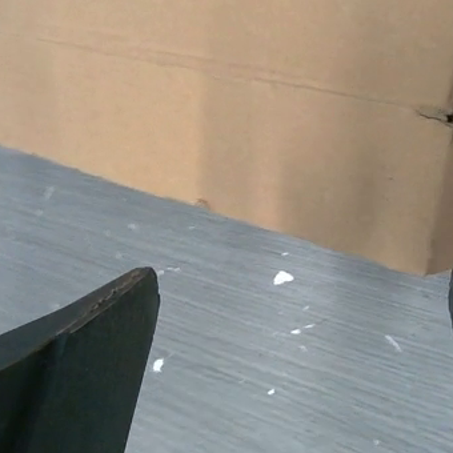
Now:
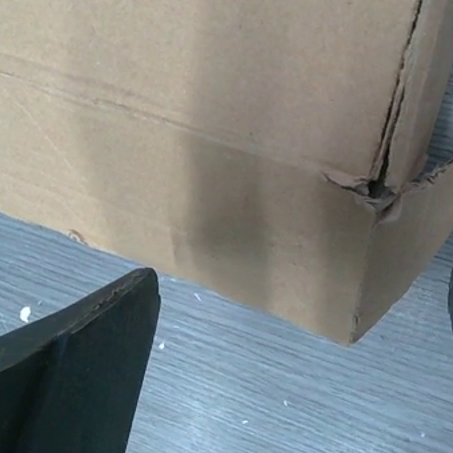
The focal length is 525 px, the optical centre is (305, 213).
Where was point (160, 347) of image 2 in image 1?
[270, 392]
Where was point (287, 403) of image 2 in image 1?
[377, 442]
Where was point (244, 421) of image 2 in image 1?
out of view
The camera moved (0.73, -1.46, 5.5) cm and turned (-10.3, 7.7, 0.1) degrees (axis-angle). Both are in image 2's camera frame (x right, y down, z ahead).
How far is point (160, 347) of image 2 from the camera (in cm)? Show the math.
Same point in image 1: (270, 392)
Lens distortion: small
Corrected for the turn = (270, 392) rotated by (10.3, -7.7, -0.1) degrees = (201, 294)
Shift in y = 294 - 347 = -53 px
Pixels from centre = 294 - 213 = 81 px
Depth = (focal length * move down - pixels from centre * move ahead) / shift = (525 * (-1.46) - 81 * 5.5) / (-53) = (-766.5 - 445.5) / (-53) = -1212 / (-53) = 22.9 cm
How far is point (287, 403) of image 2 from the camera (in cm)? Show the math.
Same point in image 1: (377, 442)
Lens distortion: small
Corrected for the turn = (377, 442) rotated by (10.3, -7.7, -0.1) degrees = (304, 335)
Shift in y = 335 - 403 = -68 px
Pixels from centre = 335 - 213 = 122 px
Depth = (focal length * move down - pixels from centre * move ahead) / shift = (525 * (-1.46) - 122 * 5.5) / (-68) = (-766.5 - 671) / (-68) = -1437.5 / (-68) = 21.1 cm
